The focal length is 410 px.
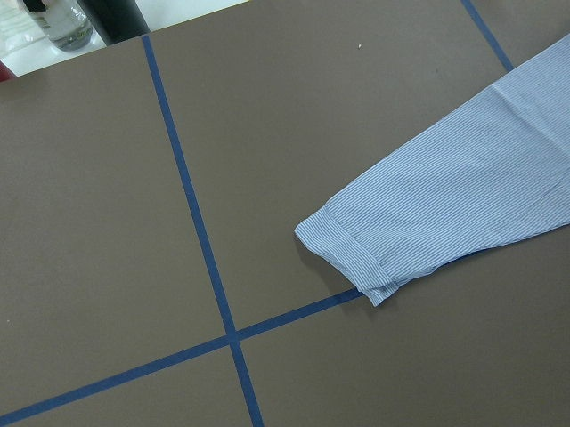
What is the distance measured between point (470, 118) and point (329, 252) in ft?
0.758

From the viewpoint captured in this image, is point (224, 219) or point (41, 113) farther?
point (41, 113)

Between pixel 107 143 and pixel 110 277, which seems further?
pixel 107 143

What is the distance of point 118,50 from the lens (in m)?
0.535

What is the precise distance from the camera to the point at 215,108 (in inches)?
19.62

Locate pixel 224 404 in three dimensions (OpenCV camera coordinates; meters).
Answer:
(-0.058, 0.180, 0.396)

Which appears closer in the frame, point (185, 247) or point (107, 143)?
point (185, 247)

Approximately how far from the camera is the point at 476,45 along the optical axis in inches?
19.85

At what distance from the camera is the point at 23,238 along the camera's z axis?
1.514 feet

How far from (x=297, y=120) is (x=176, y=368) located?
30.1 centimetres

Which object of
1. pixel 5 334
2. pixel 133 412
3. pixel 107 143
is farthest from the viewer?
pixel 107 143

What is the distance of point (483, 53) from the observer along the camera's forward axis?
50.0 centimetres

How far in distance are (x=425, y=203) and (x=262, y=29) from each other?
301 mm

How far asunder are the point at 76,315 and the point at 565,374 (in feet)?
1.592

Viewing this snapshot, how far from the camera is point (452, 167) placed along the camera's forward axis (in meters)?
0.452

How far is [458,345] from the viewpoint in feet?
1.312

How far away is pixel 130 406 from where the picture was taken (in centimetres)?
40.0

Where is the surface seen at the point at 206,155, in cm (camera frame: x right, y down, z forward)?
(-9.2, -7.0, 48.0)

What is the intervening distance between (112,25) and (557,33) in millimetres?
586

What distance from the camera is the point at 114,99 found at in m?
0.512

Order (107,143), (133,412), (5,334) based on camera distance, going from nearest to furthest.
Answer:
(133,412) → (5,334) → (107,143)

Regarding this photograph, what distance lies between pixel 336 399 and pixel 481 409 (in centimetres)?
13.3

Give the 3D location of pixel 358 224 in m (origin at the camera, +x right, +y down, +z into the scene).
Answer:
(0.078, 0.009, 0.442)
